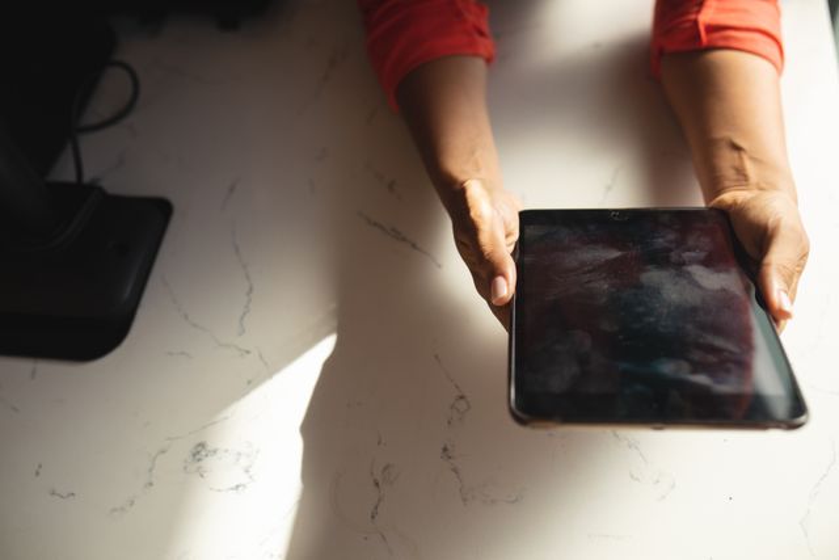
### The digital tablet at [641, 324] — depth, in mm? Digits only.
523

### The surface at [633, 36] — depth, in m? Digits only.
0.747

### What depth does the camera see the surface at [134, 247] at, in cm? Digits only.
66.5

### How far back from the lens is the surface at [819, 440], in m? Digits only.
0.568

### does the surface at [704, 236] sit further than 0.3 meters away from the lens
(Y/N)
Y

